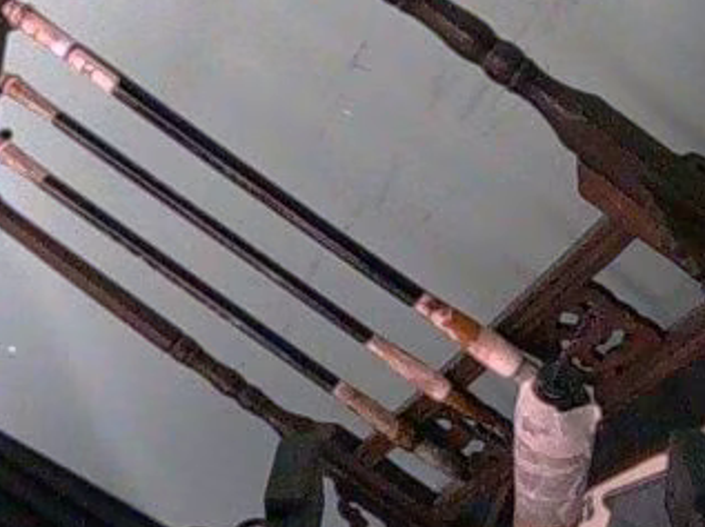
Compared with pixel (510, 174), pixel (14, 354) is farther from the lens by 43.9 cm.
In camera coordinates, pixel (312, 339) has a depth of 62.4 cm.
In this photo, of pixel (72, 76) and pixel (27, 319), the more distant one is pixel (27, 319).
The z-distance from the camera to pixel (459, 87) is 41.6 cm.
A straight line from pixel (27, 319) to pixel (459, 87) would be 53.5 cm long.
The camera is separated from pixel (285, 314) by 61.7 cm.
